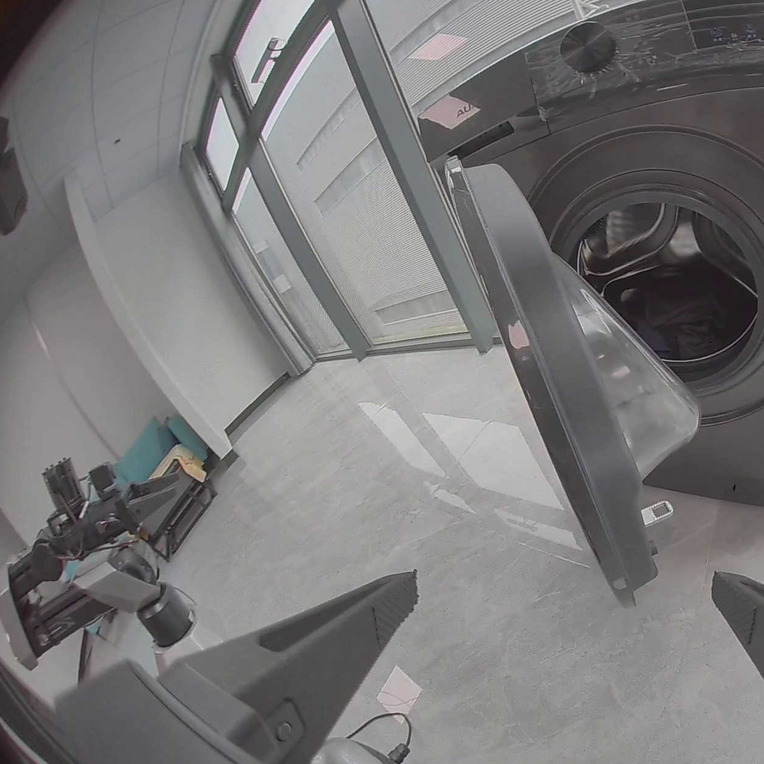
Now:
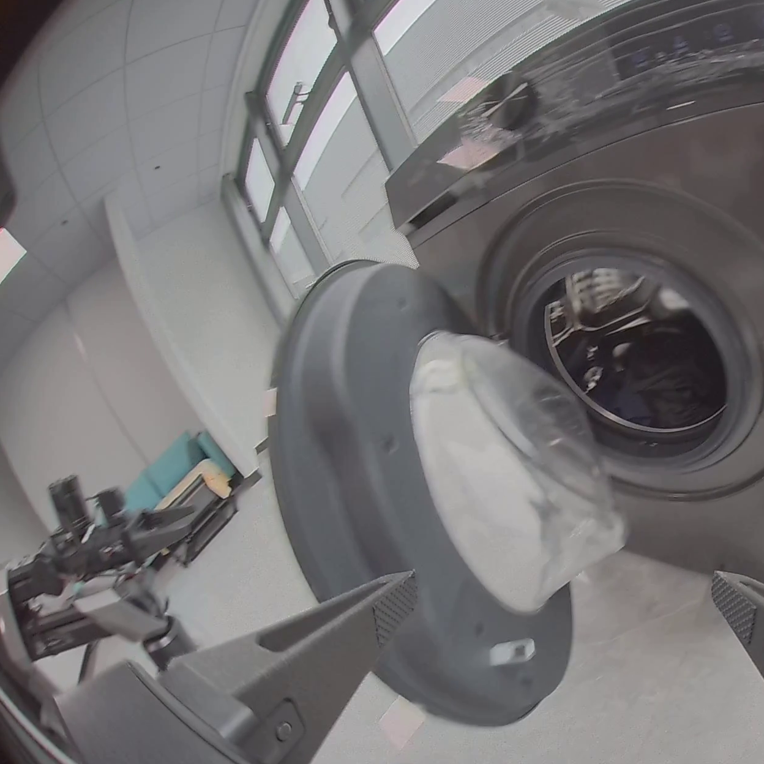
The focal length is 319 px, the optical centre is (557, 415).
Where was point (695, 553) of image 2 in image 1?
[708, 478]
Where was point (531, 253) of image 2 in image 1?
[584, 186]
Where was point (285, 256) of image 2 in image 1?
[249, 224]
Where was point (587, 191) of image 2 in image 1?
[651, 134]
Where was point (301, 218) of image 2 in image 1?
[269, 181]
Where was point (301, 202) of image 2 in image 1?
[269, 163]
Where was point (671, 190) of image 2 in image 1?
[727, 142]
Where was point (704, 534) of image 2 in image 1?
[720, 457]
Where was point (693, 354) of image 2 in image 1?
[712, 291]
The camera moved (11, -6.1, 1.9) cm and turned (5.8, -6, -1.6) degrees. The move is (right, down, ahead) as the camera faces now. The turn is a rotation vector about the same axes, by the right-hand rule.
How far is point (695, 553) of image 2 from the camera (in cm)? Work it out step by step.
In image 1: (708, 478)
Lens distortion: too large to triangulate
Depth by eye ≈ 54.4 cm
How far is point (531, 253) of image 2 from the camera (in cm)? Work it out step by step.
In image 1: (584, 186)
Lens distortion: too large to triangulate
Depth by eye ≈ 35.2 cm
